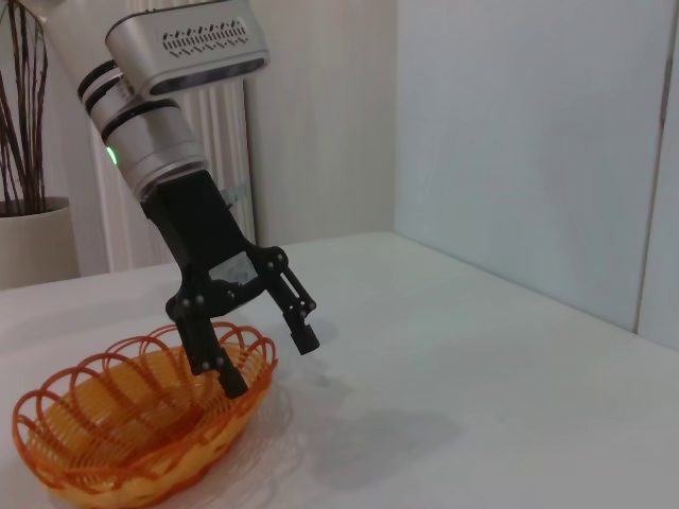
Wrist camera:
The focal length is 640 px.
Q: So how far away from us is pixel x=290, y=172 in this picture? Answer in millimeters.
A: Looks like 1343 millimeters.
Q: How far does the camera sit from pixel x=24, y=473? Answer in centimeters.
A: 38.3 centimeters from the camera.
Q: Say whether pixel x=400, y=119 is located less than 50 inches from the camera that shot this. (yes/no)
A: Yes.
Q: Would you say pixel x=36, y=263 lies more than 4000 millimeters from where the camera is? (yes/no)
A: No.
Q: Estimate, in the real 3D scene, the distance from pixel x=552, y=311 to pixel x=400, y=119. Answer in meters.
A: ~0.350 meters
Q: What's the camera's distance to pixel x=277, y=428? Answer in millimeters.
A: About 420 millimeters from the camera.
